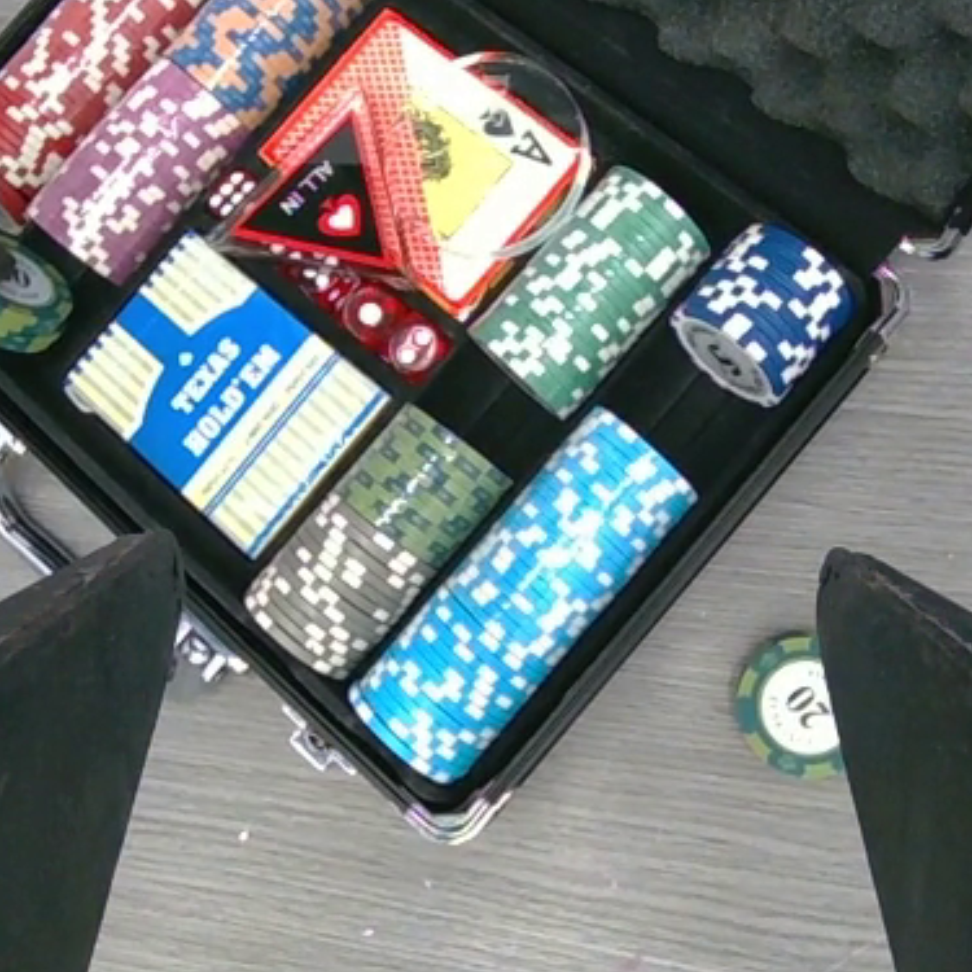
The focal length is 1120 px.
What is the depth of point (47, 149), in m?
0.37
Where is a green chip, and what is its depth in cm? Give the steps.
Location: (784, 703)
Opposite edges: (768, 642), (798, 776)
Size in pixels = √((798 − 768)² + (776 − 642)²) = 137 px
Real size ≈ 3.9 cm
Distance from the camera = focal length × real size / size in pixels = 1120 × 3.9 / 137 = 31.9 cm
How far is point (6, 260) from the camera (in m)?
0.34
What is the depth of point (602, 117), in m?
0.34
